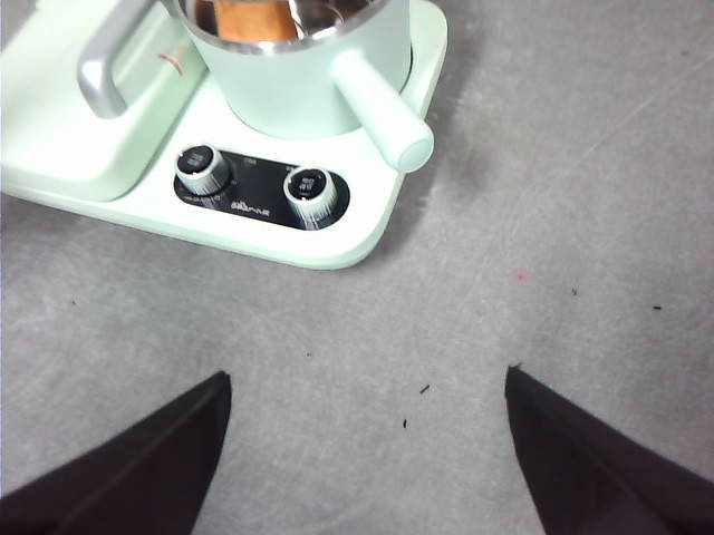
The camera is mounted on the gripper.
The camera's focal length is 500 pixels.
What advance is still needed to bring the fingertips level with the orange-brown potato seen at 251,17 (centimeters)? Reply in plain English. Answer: The forward offset of the orange-brown potato seen at 251,17 from the gripper's fingertips along the gripper's axis is 25.9 centimeters.
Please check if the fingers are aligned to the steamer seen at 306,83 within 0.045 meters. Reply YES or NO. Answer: NO.
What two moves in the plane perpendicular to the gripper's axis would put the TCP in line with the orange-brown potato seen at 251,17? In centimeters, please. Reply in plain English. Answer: To line the gripper up with the orange-brown potato seen at 251,17 in its own frame, it should move 7.4 centimeters left and 10.4 centimeters up.
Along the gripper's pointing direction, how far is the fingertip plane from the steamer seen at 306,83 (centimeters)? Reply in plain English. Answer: The gripper's remaining advance to be level with the steamer seen at 306,83 is 23.8 centimeters.
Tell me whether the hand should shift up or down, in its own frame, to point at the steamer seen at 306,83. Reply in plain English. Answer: In the gripper frame, pointing straight at the steamer seen at 306,83 requires the gripper to move up.
